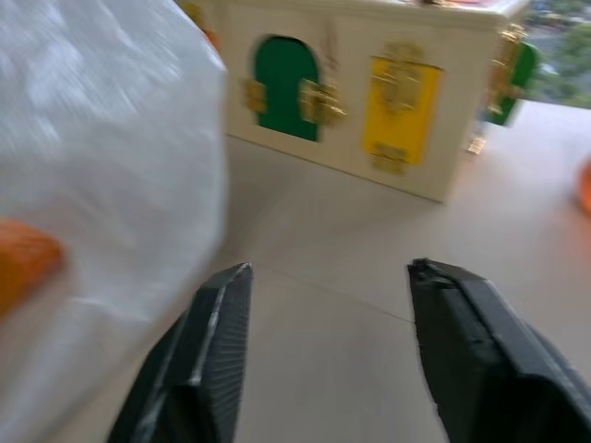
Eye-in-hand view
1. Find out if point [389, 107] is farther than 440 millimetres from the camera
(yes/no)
no
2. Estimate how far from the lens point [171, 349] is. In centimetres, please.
6.5 centimetres from the camera.
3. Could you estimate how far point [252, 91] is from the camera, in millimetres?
Around 298 millimetres.
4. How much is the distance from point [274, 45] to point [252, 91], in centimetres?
It comes to 4.4 centimetres.
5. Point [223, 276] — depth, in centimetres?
Maybe 8.6 centimetres.
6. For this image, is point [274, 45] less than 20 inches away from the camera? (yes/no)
yes
